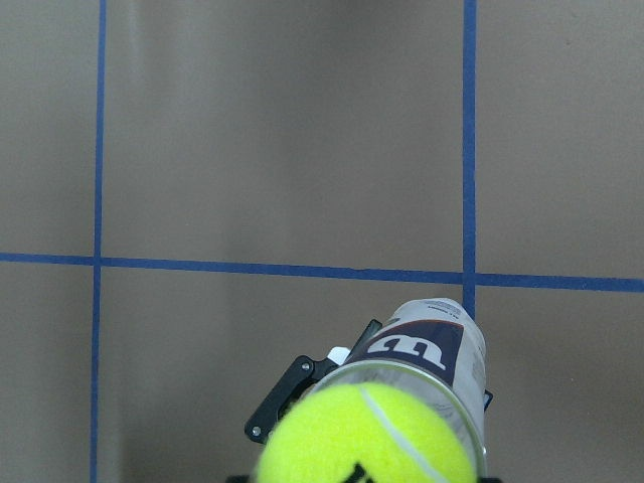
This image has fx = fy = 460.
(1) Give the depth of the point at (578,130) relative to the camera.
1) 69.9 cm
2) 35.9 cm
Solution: 2
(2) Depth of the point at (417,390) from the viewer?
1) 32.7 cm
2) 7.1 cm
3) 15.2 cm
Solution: 3
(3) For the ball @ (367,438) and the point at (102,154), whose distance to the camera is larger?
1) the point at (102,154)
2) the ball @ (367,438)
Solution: 1
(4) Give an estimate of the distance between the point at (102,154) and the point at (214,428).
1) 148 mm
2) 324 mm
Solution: 2
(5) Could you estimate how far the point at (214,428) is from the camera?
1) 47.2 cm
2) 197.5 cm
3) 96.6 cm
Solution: 1
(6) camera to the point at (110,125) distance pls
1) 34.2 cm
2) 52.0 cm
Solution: 2
